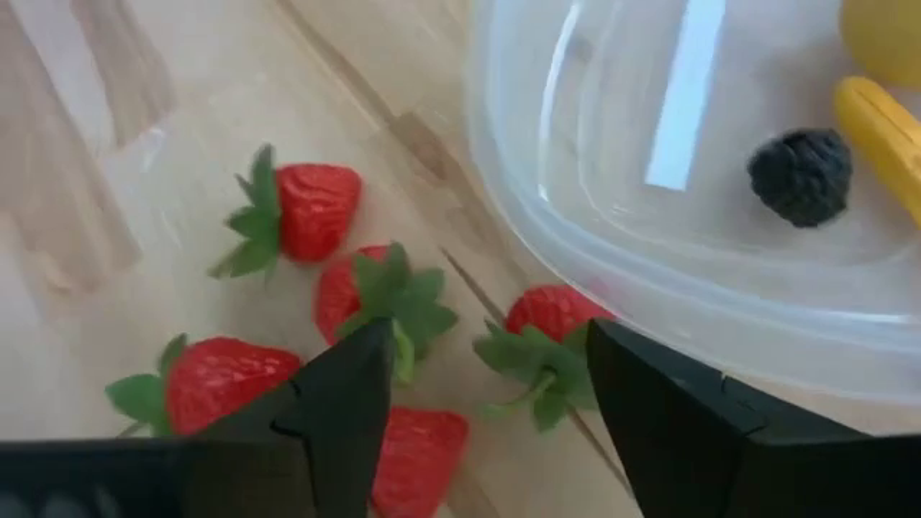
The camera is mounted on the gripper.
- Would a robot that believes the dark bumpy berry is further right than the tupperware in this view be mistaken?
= no
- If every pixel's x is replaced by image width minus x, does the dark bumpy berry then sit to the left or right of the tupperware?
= left
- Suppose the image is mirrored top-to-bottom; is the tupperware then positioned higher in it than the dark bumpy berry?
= yes
